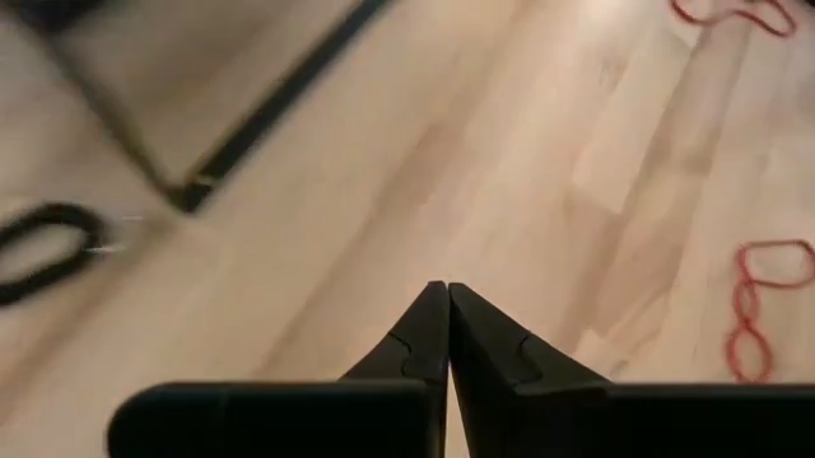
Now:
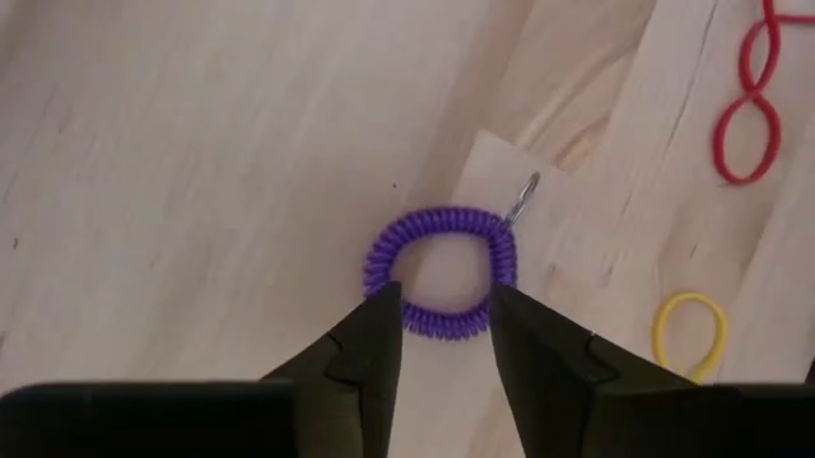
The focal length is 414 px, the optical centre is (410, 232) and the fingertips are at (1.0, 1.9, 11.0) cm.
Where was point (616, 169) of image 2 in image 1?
[668, 363]
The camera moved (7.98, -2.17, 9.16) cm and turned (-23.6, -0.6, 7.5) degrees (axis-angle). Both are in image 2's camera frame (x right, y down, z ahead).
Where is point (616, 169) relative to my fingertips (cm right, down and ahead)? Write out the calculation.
Same point in image 1: (668, 363)
Lens distortion: small
With the camera's turn undone = (668, 363) rotated by (23.6, 0.6, -7.5) degrees = (671, 155)
Parallax in x = 671 - 616 = 55 px
Pixels from centre = 671 - 410 = 261 px
Depth = (focal length × move right - pixels from centre × move ahead) / parallax = (414 × 7.98 - 261 × 9.16) / 55 = (3303.72 - 2390.76) / 55 = 912.96 / 55 = 16.6 cm
Right of the camera = (x - centre x) × depth / focal length = (616 - 410) × 16.6 / 414 = 8.3 cm
Down from the camera = (y - centre y) × depth / focal length = (169 - 232) × 16.6 / 414 = -2.5 cm
Offset = (right, down, depth) - fingertips = (8.3, -2.5, 16.6) - (1.0, 1.9, 11.0) = (7.3, -4.4, 5.6) cm
Would the fingertips close on that exact spot? no
